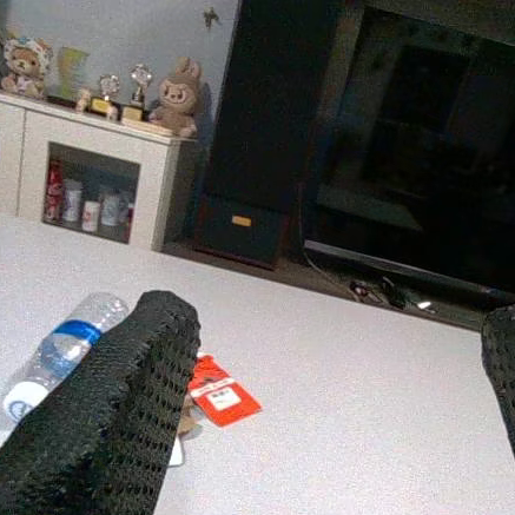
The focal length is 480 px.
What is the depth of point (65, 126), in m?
1.168
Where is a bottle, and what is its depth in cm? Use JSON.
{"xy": [101, 311], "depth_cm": 44.9}
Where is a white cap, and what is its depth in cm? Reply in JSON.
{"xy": [26, 395], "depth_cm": 35.0}
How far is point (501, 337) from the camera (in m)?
0.097
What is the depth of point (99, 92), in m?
1.452
